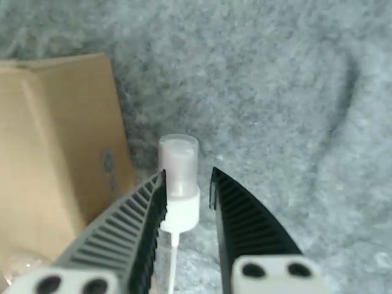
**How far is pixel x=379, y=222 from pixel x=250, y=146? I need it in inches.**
The actual distance between pixel x=379, y=222 and pixel x=250, y=146 is close to 3.2 in.

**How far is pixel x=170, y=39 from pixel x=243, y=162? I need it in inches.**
The actual distance between pixel x=170, y=39 and pixel x=243, y=162 is close to 2.7 in.

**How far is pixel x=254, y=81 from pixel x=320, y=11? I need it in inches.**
The actual distance between pixel x=254, y=81 and pixel x=320, y=11 is close to 1.4 in.

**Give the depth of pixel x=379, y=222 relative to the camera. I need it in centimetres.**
The camera is separated from pixel x=379, y=222 by 14.5 cm.

